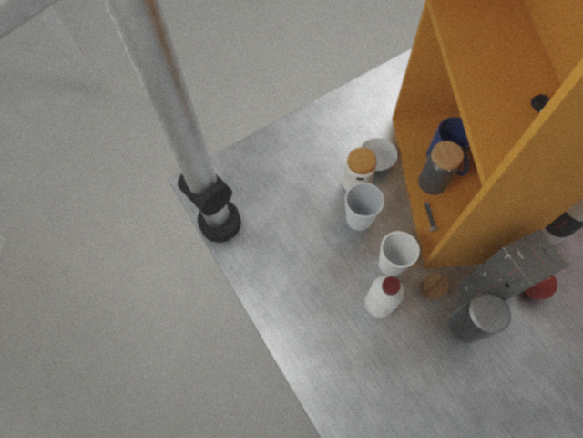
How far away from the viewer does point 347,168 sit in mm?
854

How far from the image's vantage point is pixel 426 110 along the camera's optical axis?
96.8 centimetres

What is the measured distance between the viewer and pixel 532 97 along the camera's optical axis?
610mm

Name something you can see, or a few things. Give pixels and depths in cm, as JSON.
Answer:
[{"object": "bottle", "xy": [383, 296], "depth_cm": 71.8}, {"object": "plug", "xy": [539, 101], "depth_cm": 59.3}, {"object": "box", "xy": [516, 267], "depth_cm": 64.2}, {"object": "cup", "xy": [363, 204], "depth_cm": 88.9}]

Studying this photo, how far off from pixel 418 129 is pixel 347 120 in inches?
6.48

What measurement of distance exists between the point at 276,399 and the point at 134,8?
148.4cm

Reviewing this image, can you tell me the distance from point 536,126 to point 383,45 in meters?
2.090

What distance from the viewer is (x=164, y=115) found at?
0.542 metres

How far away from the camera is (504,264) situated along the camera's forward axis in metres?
0.667

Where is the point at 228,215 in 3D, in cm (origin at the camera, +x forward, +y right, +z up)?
(85.1, -12.7, 0.6)

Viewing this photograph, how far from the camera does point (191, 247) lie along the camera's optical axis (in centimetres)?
186.3

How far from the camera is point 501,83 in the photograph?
2.041ft

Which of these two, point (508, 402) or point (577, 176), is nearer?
point (577, 176)

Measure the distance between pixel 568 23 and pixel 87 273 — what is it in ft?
6.046

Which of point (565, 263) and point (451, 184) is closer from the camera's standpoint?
point (565, 263)

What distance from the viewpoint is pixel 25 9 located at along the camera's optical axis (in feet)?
1.115

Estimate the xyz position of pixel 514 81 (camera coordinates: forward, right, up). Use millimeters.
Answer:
(623, 328, 202)

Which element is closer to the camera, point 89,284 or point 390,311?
point 390,311
